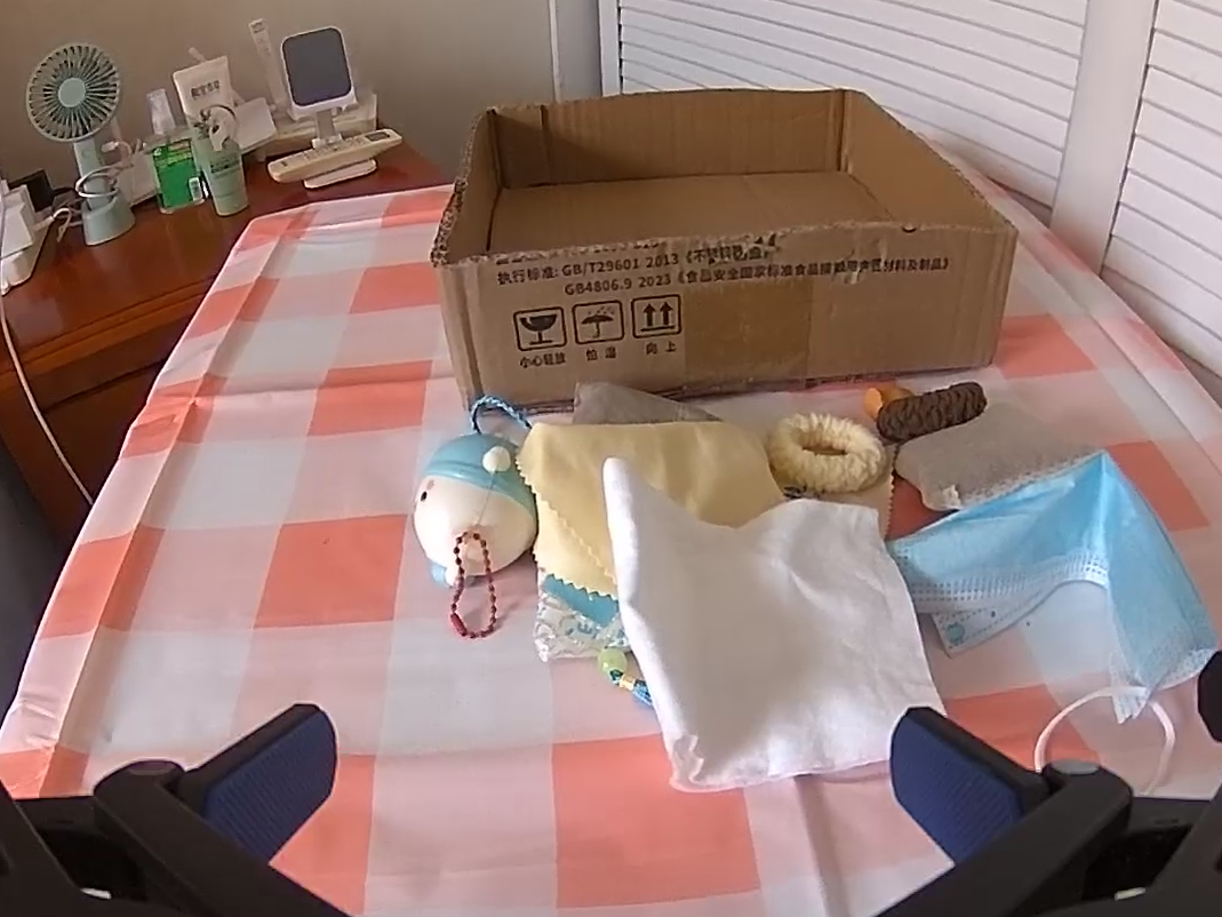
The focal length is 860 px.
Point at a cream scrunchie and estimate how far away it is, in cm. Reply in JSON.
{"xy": [817, 453], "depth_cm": 34.9}
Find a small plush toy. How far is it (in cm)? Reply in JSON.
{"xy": [474, 504], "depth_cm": 28.4}
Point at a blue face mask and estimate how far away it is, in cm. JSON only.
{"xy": [982, 566], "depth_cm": 27.1}
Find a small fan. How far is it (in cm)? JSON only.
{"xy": [74, 92], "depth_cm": 64.0}
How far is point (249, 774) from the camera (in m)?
0.105
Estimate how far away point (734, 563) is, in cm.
27.2
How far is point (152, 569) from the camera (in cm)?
31.6
